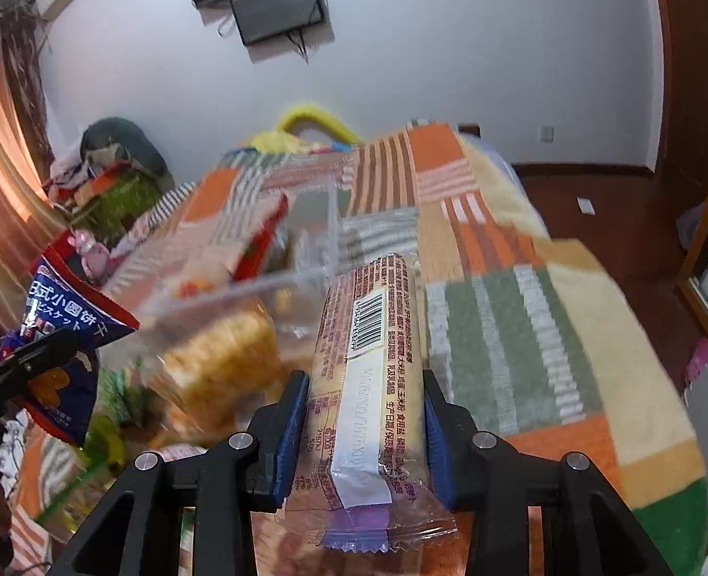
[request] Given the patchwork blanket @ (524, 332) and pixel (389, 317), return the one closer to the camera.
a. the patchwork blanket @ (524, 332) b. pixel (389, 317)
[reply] b
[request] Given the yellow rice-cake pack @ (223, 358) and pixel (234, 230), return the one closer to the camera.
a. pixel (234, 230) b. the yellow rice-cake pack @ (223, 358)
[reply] b
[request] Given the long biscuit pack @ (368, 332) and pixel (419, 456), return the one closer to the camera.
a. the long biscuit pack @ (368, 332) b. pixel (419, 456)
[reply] b
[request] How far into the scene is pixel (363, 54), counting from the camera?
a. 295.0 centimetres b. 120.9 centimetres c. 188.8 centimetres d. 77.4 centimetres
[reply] b
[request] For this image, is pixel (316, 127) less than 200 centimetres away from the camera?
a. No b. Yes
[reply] b
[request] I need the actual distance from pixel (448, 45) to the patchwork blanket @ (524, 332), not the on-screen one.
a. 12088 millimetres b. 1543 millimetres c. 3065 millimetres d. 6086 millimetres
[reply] b
